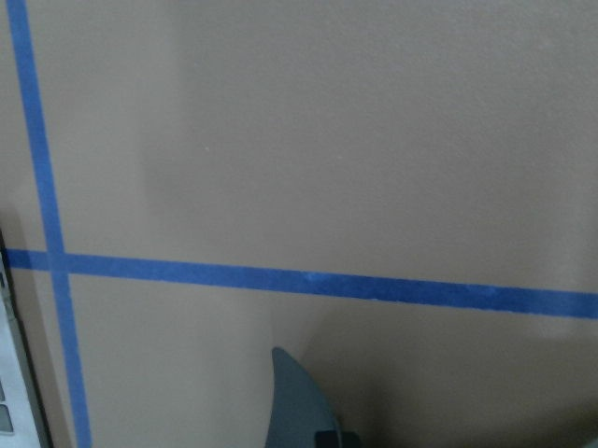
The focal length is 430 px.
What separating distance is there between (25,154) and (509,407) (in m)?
0.236

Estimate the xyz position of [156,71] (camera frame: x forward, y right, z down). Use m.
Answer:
(0.173, -0.057, -0.061)

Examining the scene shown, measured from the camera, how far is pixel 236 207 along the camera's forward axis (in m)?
0.179

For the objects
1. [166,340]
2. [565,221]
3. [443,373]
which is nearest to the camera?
[565,221]

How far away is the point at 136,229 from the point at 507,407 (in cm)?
17.3

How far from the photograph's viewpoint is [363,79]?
0.510 feet

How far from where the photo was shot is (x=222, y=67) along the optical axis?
0.167 m

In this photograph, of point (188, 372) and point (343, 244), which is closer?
point (343, 244)

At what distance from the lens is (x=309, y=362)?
0.617 feet

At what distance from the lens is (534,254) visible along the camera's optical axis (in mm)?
156

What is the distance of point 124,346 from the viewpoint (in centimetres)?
21.1

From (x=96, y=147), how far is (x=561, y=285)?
0.194 m

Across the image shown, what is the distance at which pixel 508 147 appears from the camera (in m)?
0.149

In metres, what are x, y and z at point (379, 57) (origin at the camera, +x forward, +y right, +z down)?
(0.152, 0.029, -0.058)

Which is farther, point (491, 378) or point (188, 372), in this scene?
point (188, 372)

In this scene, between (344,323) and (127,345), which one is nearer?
(344,323)

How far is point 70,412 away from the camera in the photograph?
0.753ft

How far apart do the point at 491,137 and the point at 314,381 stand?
122mm

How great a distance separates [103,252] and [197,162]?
0.066 meters

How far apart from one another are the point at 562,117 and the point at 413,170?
0.051 metres

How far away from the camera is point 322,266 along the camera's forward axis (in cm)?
17.6

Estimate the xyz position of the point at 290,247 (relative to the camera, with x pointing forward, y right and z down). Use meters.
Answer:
(0.178, -0.004, 0.010)

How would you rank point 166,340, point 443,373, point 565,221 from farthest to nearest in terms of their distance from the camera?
point 166,340 → point 443,373 → point 565,221
